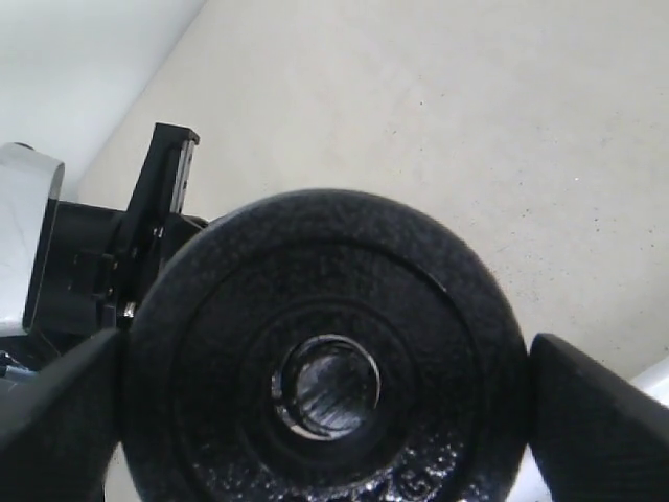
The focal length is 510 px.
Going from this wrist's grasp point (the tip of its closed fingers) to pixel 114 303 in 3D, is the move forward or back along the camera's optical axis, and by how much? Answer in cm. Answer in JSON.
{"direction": "forward", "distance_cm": 13.7}

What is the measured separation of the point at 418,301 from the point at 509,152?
0.867 feet

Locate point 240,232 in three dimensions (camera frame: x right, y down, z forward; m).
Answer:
(-0.017, 0.000, 0.095)

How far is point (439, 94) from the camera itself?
0.394 metres

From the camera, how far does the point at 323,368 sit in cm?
9.8

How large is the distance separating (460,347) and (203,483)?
5.1cm

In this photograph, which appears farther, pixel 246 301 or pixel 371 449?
pixel 246 301

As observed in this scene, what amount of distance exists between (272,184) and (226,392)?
419 mm

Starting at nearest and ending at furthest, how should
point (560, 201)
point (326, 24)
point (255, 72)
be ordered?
point (560, 201) < point (326, 24) < point (255, 72)

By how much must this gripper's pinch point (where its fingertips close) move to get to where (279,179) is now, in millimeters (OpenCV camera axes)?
(-51, -82, 378)

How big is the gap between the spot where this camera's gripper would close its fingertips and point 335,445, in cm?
2.8

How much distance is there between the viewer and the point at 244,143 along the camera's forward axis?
1.875 feet

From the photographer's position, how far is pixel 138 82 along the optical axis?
0.846 m

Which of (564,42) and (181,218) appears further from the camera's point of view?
(564,42)

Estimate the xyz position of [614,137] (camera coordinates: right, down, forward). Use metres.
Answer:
(0.156, -0.052, 0.288)

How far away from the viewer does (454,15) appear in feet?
1.365

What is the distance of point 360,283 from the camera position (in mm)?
95

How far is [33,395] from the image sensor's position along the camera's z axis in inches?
2.90

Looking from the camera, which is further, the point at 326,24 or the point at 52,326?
the point at 326,24

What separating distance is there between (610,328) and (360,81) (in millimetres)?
305

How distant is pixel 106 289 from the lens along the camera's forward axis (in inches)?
9.88

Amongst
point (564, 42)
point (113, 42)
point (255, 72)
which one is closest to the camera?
point (564, 42)

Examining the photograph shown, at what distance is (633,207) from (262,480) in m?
0.265

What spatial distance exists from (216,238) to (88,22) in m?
0.780

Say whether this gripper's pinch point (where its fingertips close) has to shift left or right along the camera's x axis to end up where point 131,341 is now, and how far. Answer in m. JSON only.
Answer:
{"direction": "left", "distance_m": 0.036}

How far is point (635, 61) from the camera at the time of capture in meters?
0.297

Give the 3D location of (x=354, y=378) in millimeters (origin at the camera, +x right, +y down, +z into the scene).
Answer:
(4, 27, 96)
